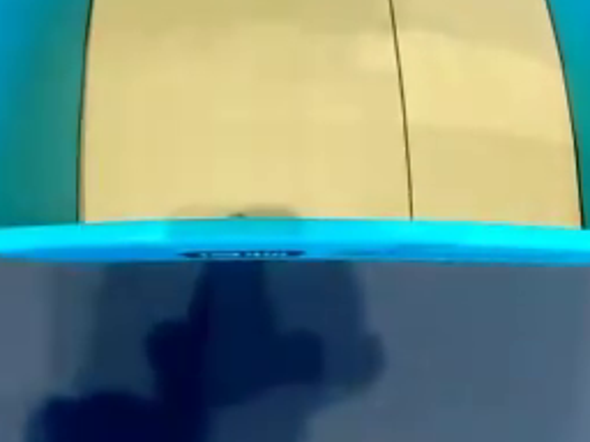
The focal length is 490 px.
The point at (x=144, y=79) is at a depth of 11.8 in.
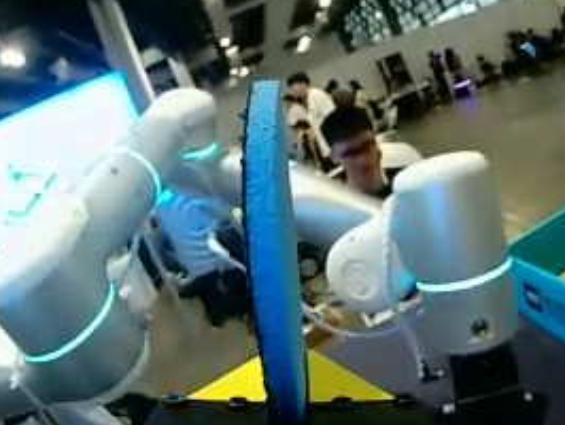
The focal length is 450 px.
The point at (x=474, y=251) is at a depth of 14.4 in.
